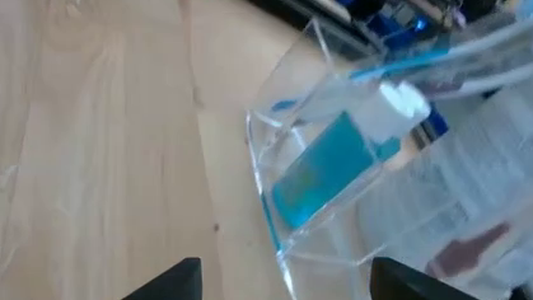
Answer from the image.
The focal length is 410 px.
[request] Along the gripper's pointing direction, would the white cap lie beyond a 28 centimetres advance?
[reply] nope
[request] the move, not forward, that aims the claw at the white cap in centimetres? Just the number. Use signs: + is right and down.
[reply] (+6.4, -2.7)
